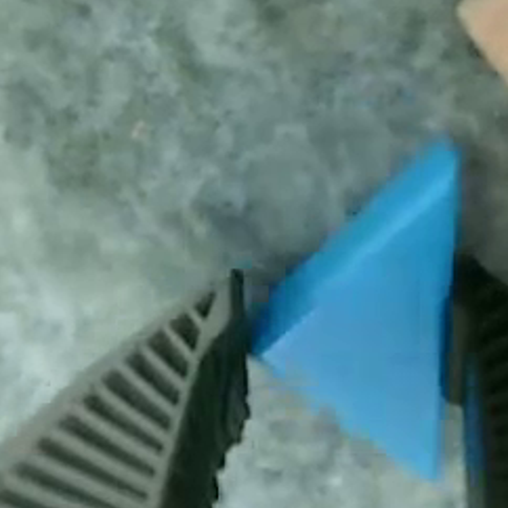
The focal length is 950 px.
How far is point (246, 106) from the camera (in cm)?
10.6
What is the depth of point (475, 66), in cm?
10.4
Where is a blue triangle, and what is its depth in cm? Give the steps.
Pixel: (385, 252)
Edges: (270, 297), (446, 310)
Size in pixels = √((446 − 270)² + (310 − 297)²) = 176 px
Real size ≈ 2.1 cm
Distance from the camera = focal length × real size / size in pixels = 950 × 2.1 / 176 = 11.3 cm
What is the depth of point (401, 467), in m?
0.13
